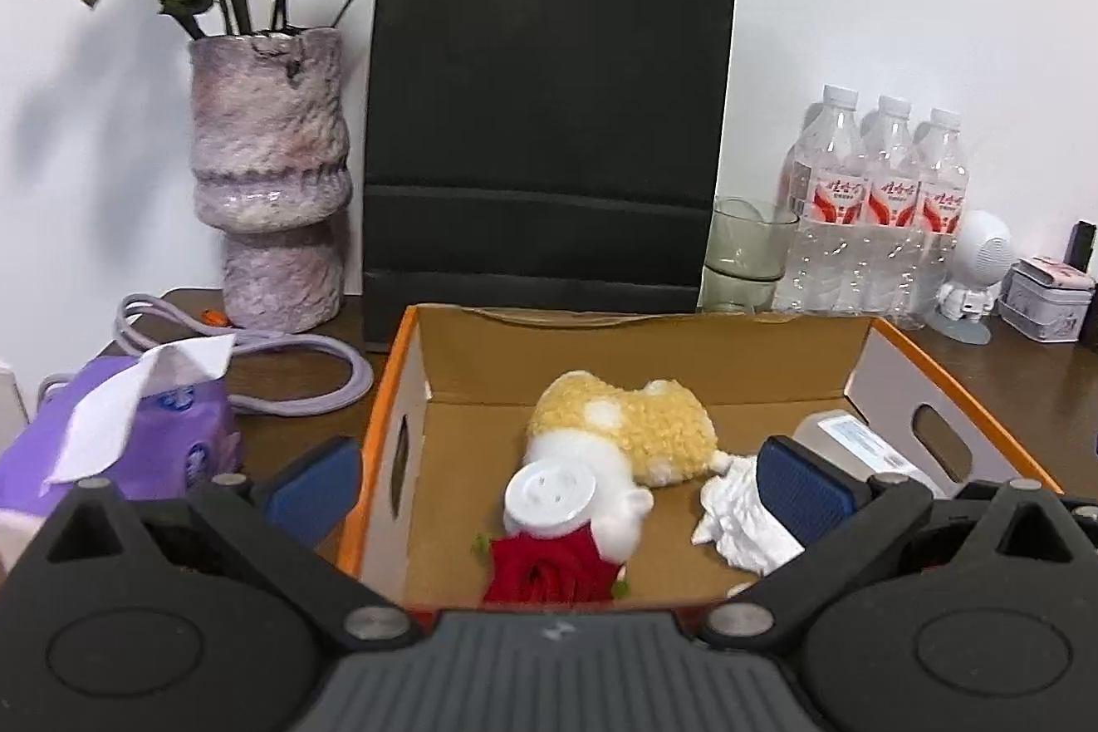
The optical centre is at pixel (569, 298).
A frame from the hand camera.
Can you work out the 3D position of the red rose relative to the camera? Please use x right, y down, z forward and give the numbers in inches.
[-0.1, 4.5, 9.3]
